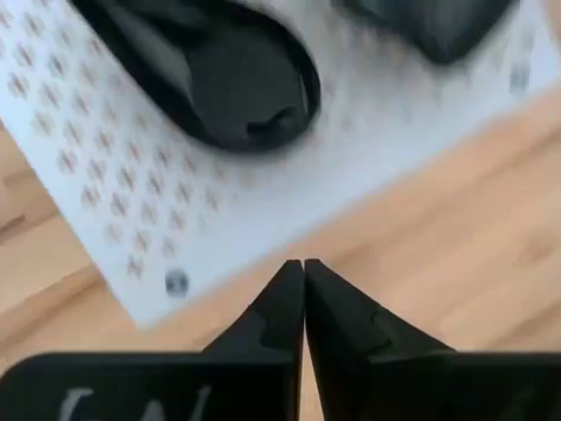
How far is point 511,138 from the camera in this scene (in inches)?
12.61

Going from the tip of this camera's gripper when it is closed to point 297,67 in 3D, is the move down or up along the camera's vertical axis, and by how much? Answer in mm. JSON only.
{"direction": "up", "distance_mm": 71}

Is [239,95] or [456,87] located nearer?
[239,95]

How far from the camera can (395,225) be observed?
12.19 inches

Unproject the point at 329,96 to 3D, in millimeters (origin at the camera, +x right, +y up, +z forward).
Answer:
(20, 46, 155)

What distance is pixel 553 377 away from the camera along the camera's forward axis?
0.035 metres

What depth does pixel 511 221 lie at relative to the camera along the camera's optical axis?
1.069 ft

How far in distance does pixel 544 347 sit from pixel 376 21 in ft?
1.137

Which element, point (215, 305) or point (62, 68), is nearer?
point (62, 68)

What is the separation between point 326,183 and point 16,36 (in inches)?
5.08

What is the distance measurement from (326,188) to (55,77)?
0.113m

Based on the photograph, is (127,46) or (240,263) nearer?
(127,46)

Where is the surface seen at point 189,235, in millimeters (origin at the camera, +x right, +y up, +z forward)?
(-36, -10, 150)

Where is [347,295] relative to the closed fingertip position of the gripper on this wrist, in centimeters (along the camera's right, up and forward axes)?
(0.7, 0.2, -2.9)

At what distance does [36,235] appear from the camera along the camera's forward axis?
26.7cm

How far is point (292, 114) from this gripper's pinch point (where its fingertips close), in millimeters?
61

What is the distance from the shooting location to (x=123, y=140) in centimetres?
14.4

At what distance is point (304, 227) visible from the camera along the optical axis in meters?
0.157

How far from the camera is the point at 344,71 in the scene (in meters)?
0.155

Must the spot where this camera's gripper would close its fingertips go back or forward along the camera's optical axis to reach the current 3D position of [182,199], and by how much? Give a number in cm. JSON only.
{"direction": "forward", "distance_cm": 3.9}

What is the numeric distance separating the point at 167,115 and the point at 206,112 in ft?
0.046

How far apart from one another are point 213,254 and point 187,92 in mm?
63

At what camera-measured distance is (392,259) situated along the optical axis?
31.1 cm

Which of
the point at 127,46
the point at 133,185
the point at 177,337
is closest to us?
the point at 127,46

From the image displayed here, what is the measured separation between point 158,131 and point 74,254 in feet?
0.576

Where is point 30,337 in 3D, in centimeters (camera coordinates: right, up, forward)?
(-18.4, -9.4, 27.1)

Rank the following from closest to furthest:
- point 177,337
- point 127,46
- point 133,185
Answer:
point 127,46, point 133,185, point 177,337
